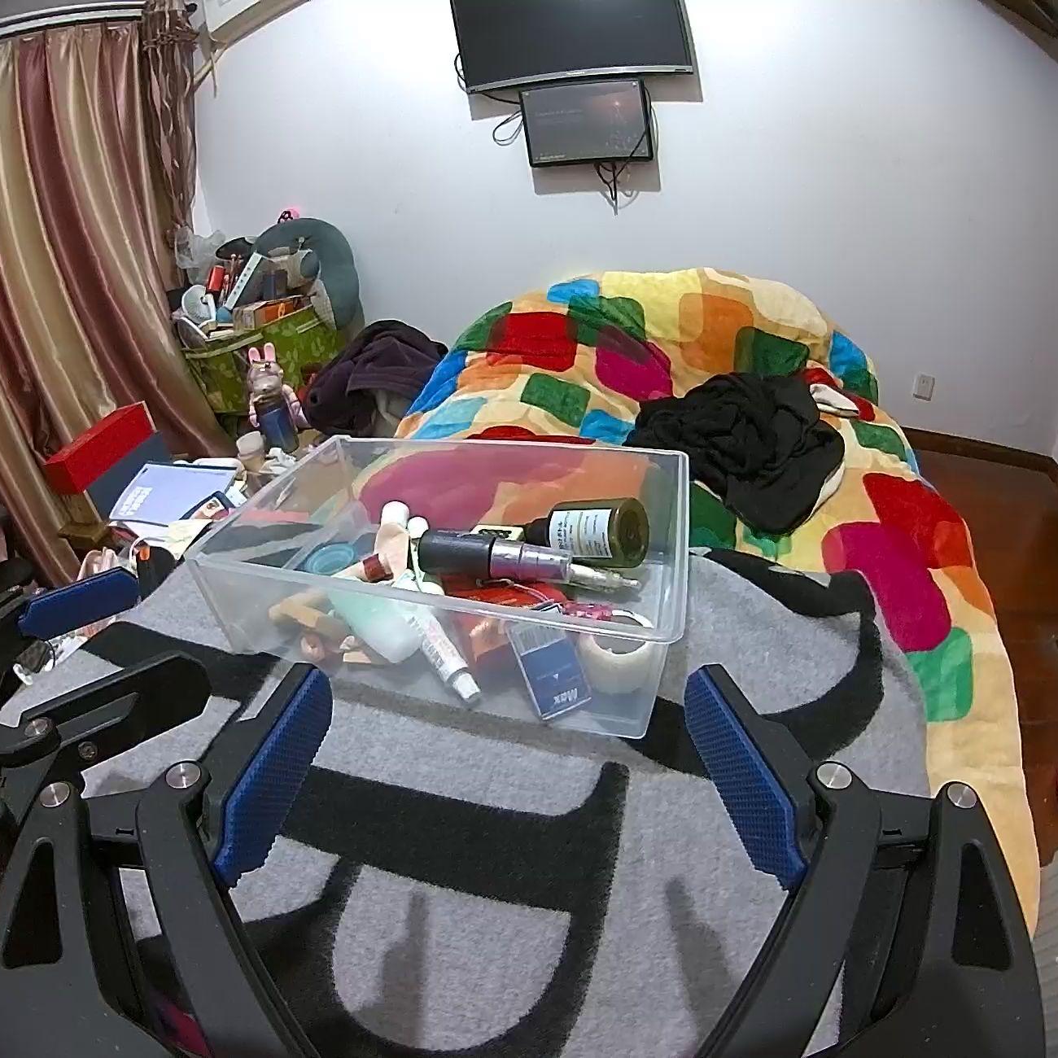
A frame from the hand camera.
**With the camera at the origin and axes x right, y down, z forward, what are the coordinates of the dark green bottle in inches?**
[2.2, -0.2, 10.9]

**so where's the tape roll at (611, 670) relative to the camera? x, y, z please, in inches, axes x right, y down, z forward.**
[1.7, 2.0, 7.4]

